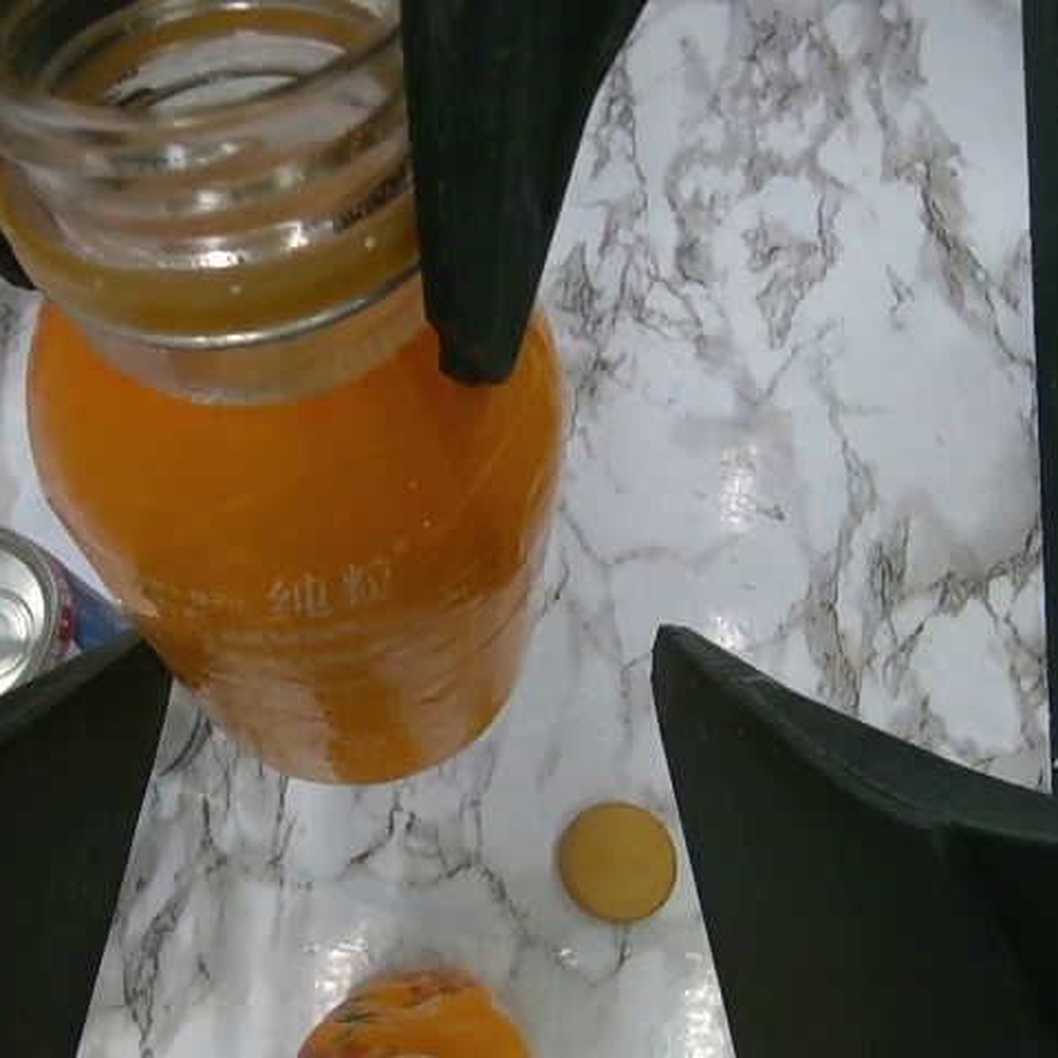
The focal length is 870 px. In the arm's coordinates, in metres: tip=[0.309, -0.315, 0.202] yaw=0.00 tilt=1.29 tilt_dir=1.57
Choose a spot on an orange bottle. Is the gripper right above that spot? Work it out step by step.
Orange bottle: at (314, 516)
Where the gripper would land: (407, 648)
Offset right in the picture ≈ -0.003 m
Offset up in the picture ≈ -0.009 m, after correcting for the viewing angle (in raw pixels, the point is above the landing spot)
Picture right, in the arm's axes = (cos(yaw), sin(yaw)) = (cos(0.00), sin(0.00)) = (1.000, 0.000)
Picture up, in the arm's axes = (-sin(yaw), cos(yaw)) = (0.000, 1.000)
Move = offset right × picture right + offset up × picture up = -0.003 × (1.000, 0.000) + (-0.009) × (0.000, 1.000) = (-0.003, -0.009) m
New position = tip + move = (0.309, -0.315) + (-0.003, -0.009) = (0.306, -0.324) m
Distance to move = √((-0.003)² + (-0.009)²) = 0.009 m
Lined up (within 0.02 m)? 0.009 < 0.02, so yes
